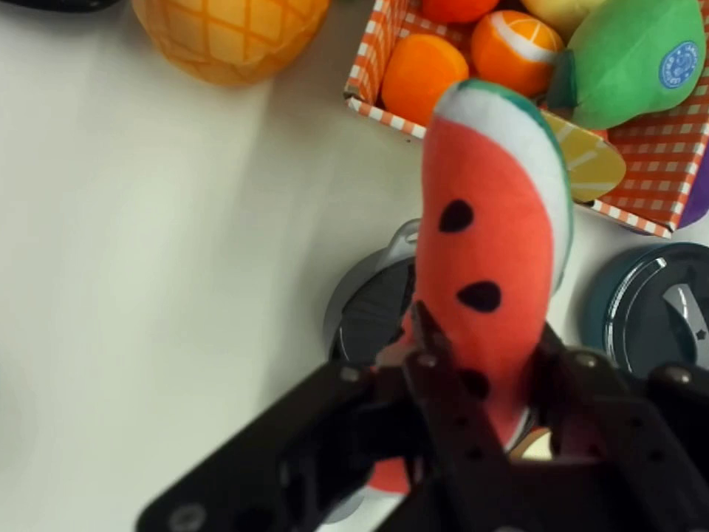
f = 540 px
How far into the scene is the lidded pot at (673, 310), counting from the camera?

It's about 353 millimetres away.

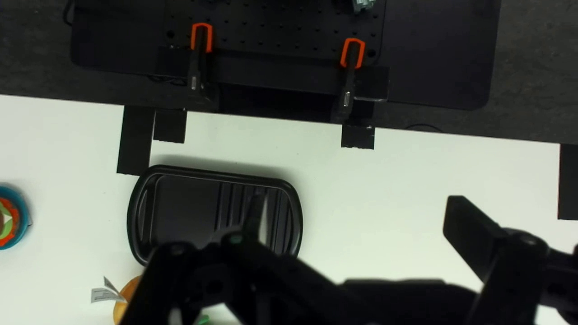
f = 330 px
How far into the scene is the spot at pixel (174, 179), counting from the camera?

It's about 513 millimetres away.

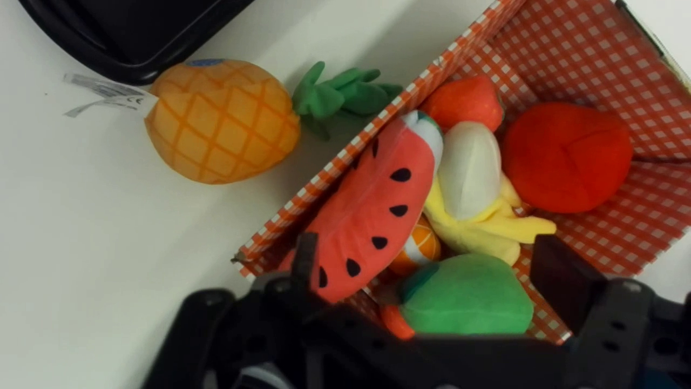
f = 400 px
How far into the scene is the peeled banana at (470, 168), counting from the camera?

It's about 238 millimetres away.

